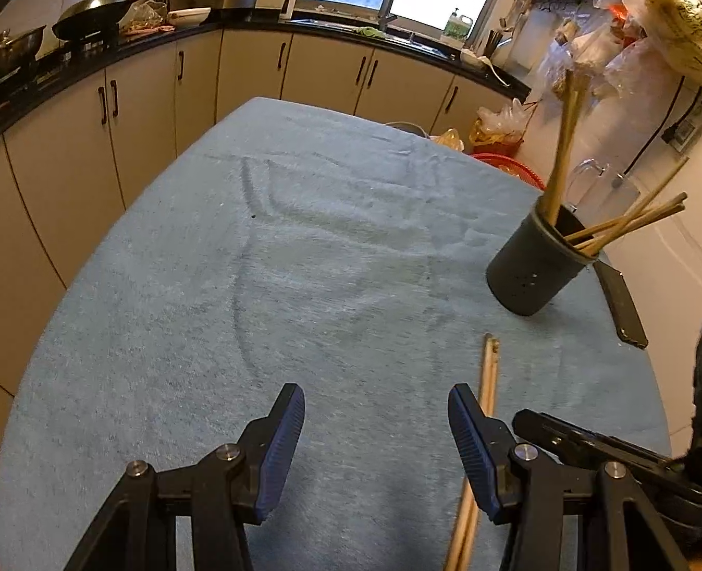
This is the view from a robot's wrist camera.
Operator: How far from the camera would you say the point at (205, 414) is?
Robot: About 170 millimeters from the camera.
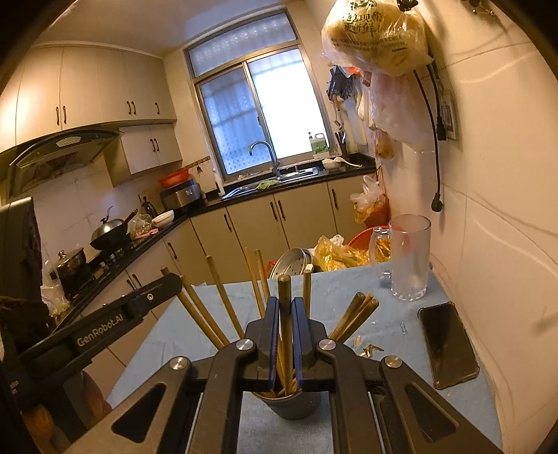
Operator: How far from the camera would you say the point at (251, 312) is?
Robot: About 463 millimeters from the camera.
